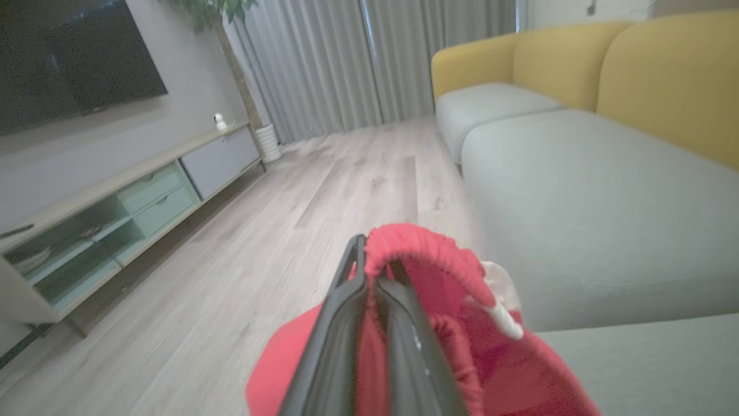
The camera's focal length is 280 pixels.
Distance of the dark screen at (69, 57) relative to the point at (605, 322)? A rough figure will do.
The distance separating the point at (605, 322) and the dark screen at (69, 57) is roughly 8 feet.
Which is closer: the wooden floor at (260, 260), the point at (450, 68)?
For the wooden floor at (260, 260) versus the point at (450, 68), closer to the camera is the wooden floor at (260, 260).
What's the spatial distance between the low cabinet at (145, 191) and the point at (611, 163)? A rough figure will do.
The low cabinet at (145, 191) and the point at (611, 163) sit about 7 feet from each other.
